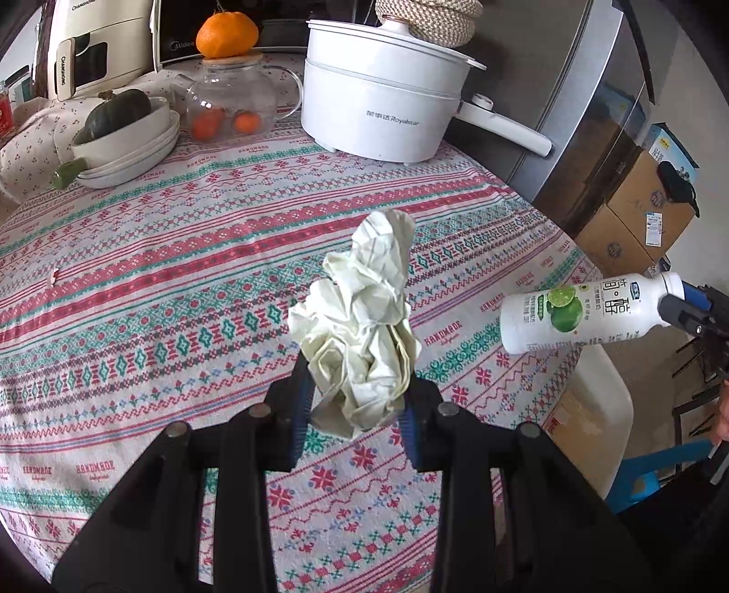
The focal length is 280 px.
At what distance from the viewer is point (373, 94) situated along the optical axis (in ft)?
0.842

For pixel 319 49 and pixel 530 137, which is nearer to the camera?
pixel 319 49

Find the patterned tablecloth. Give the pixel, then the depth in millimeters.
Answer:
[182,283], 193 millimeters

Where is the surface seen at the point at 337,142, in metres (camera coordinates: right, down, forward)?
(-0.019, -0.182, 0.321)

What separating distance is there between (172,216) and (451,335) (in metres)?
0.283

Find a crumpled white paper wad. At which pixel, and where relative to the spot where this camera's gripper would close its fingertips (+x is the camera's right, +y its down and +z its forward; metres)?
(365,329), offset (0.004, -0.022, -0.042)

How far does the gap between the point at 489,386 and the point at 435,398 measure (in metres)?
0.144

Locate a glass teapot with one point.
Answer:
(233, 105)

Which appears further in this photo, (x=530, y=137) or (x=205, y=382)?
(x=530, y=137)

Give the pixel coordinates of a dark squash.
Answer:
[118, 112]

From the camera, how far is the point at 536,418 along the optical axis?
0.585ft

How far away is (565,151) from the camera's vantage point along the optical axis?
14.19 inches

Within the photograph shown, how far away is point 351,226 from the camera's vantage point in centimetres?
26.6

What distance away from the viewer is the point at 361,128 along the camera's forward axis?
0.296 metres

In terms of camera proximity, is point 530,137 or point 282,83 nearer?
point 530,137

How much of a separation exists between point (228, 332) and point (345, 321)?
12.4 cm

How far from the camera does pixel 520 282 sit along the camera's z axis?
0.268 metres

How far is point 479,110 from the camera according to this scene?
331 mm

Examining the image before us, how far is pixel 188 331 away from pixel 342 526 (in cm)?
16.3

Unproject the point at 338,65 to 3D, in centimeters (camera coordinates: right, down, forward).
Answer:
(-1.6, -24.7, 24.2)

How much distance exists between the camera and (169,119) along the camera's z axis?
0.842 feet
